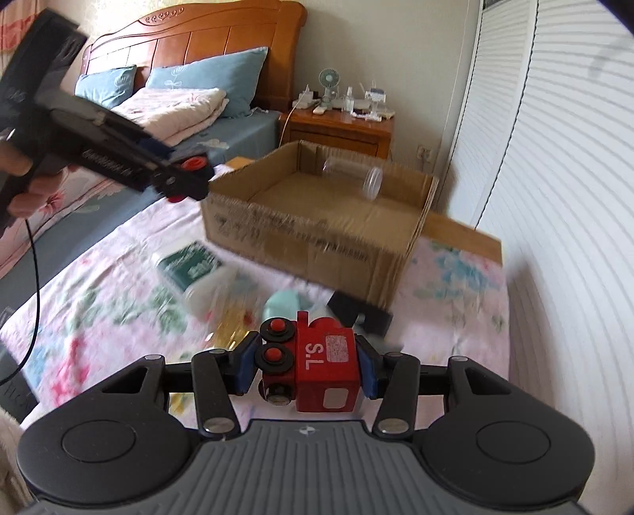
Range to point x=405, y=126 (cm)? 133.1 centimetres
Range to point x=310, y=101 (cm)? 119.8 centimetres
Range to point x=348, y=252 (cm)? 28.0 centimetres
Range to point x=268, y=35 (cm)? 105.7 centimetres
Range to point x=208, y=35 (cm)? 110.1 centimetres
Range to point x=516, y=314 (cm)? 45.0 centimetres
